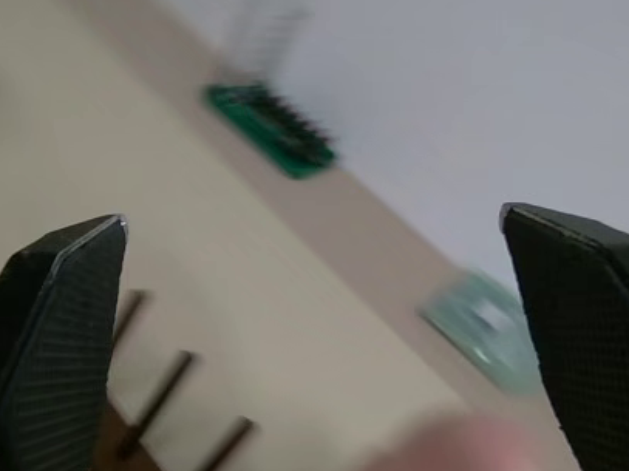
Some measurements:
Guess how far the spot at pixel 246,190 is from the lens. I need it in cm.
56.9 centimetres
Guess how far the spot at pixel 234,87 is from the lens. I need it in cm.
70.8 centimetres
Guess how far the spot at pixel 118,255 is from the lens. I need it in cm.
9.9 centimetres
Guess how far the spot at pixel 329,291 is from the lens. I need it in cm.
51.1 centimetres
